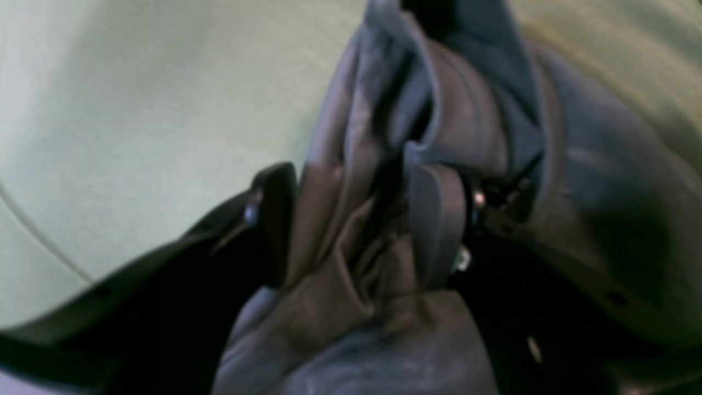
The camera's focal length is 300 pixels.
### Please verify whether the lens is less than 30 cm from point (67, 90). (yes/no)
Yes

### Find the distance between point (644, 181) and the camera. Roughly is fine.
Close to 12 cm.

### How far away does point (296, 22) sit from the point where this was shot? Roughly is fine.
Looks like 16 cm.

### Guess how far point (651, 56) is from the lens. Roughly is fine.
Roughly 13 cm from the viewpoint.

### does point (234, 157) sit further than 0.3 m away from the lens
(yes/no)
No

